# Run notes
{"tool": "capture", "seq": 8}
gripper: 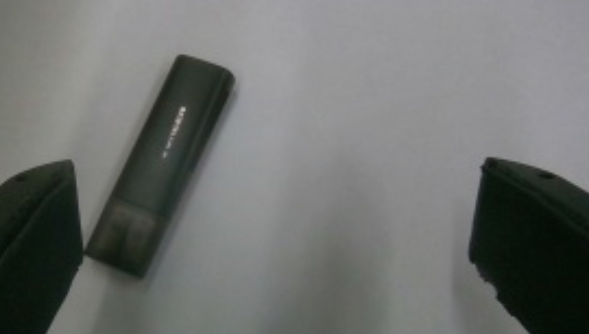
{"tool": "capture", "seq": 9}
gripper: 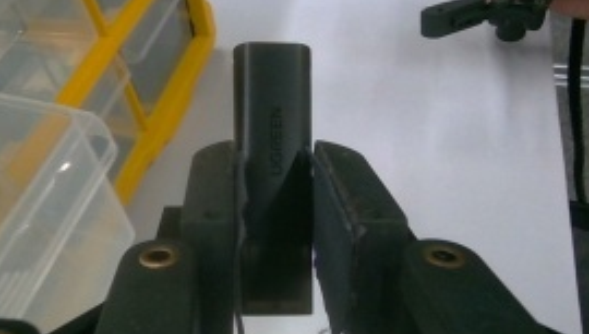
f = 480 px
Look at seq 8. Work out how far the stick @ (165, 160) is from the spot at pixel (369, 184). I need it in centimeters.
approximately 5.8 cm

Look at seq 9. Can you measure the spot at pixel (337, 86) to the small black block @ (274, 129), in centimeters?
approximately 34.4 cm

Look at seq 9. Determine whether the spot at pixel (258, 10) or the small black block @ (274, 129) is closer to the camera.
the small black block @ (274, 129)

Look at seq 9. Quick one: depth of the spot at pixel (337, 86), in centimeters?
approximately 42.9 cm

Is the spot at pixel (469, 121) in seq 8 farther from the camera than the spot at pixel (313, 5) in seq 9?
no

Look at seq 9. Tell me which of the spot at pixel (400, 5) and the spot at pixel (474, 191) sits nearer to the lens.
the spot at pixel (474, 191)

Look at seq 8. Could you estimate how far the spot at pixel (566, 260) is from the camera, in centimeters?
approximately 7.9 cm

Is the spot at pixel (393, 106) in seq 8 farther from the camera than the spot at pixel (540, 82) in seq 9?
no

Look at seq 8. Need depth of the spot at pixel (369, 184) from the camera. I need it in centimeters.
approximately 13.9 cm

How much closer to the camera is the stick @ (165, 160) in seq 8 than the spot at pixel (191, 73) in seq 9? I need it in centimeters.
29.1 cm

